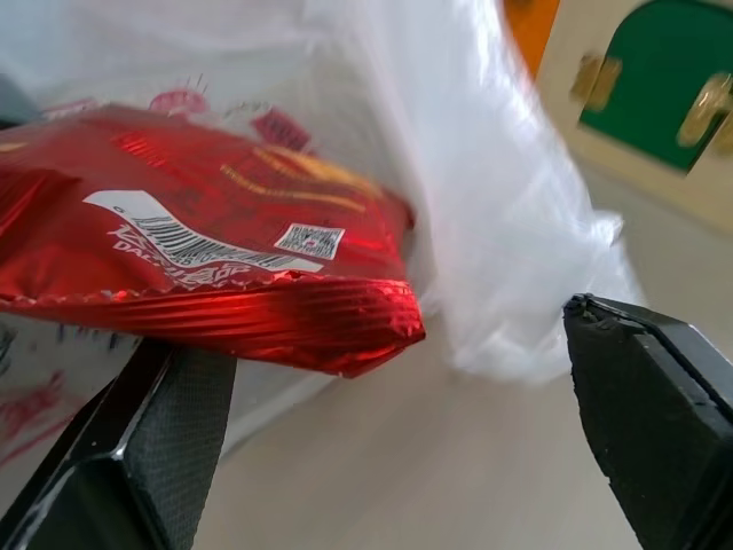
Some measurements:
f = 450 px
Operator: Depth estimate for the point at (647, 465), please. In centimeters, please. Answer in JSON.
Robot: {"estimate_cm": 7}
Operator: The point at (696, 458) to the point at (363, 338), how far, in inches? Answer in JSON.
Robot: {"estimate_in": 2}
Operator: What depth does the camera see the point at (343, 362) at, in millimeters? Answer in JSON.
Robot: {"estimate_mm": 72}
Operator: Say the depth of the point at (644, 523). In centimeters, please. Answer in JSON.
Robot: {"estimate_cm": 7}
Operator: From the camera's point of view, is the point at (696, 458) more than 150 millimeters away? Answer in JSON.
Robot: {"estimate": false}
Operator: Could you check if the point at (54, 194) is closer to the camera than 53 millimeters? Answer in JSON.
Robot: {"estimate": false}
